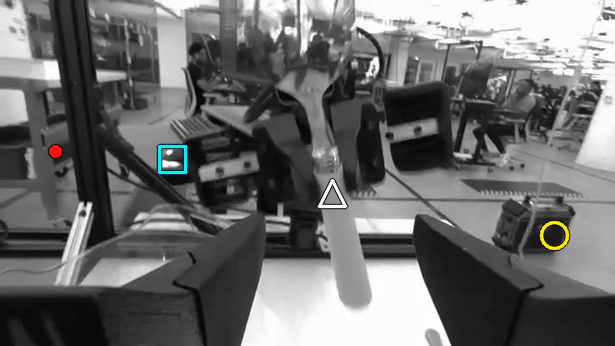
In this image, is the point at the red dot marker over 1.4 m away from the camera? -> Yes.
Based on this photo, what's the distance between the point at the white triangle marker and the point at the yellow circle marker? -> 2.88 m.
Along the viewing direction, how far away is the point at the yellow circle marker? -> 2.32 m.
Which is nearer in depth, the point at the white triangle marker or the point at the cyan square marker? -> The point at the white triangle marker.
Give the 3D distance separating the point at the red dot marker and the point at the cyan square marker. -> 1.63 m.
